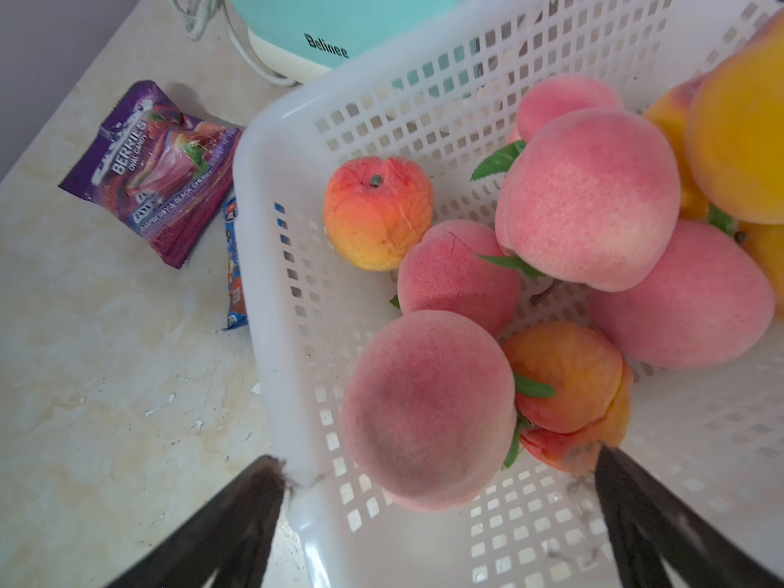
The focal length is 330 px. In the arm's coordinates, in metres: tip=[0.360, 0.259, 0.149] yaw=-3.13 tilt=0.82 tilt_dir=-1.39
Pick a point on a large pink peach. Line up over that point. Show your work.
Large pink peach: at (427, 406)
Going straight down, the gripper lands at: (452, 460)
Gap right in the picture ≈ -0.009 m
Gap up in the picture ≈ 0.017 m
Picture right, in the arm's axes = (cos(yaw), sin(yaw)) = (cos(-3.13), sin(-3.13)) = (-1.000, -0.012)
Picture up, in the arm's axes = (-sin(yaw), cos(yaw)) = (0.012, -1.000)
Move = gap right × picture right + gap up × picture up = -0.009 × (-1.000, -0.012) + 0.017 × (0.012, -1.000) = (0.009, -0.017) m
Target = tip + move = (0.360, 0.259) + (0.009, -0.017) = (0.369, 0.242) m
Distance to move = √(0.009² + (-0.017)²) = 0.019 m
Lined up before moving (within 0.02 m)? 0.019 < 0.02, so yes
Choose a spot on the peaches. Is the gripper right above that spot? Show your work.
Peaches: at (590, 198)
Going straight down, the gripper lands at: (452, 460)
Gap right in the picture ≈ 0.056 m
Gap up in the picture ≈ 0.089 m
Picture right, in the arm's axes = (cos(yaw), sin(yaw)) = (cos(-3.13), sin(-3.13)) = (-1.000, -0.012)
Picture up, in the arm's axes = (-sin(yaw), cos(yaw)) = (0.012, -1.000)
Move = gap right × picture right + gap up × picture up = 0.056 × (-1.000, -0.012) + 0.089 × (0.012, -1.000) = (-0.055, -0.090) m
Target = tip + move = (0.360, 0.259) + (-0.055, -0.090) = (0.305, 0.169) m
Distance to move = √((-0.055)² + (-0.090)²) = 0.105 m
Lined up (within 0.02 m)? 0.105 ≥ 0.02, so no
